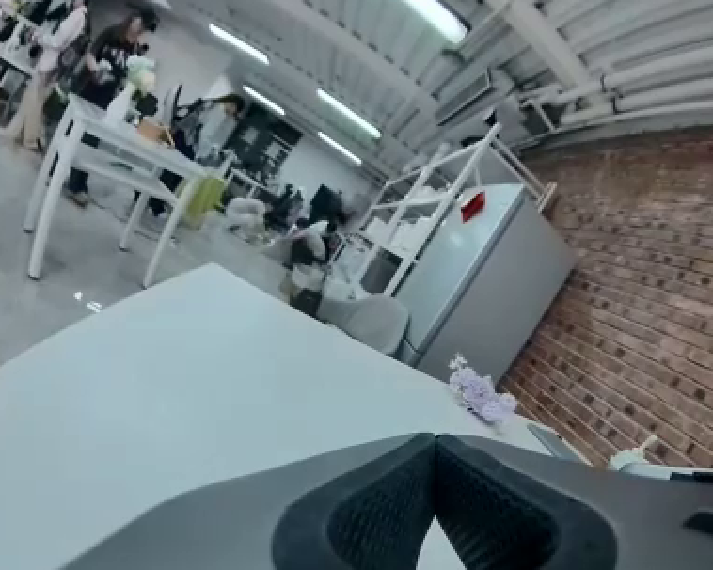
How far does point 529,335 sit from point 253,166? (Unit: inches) 211.6 in.
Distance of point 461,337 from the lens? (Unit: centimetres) 118.8 cm.
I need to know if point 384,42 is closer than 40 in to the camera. No.
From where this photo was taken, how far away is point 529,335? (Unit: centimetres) 124.8 cm.
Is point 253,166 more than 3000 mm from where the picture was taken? Yes.
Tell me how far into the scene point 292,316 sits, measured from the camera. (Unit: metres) 0.617 m.
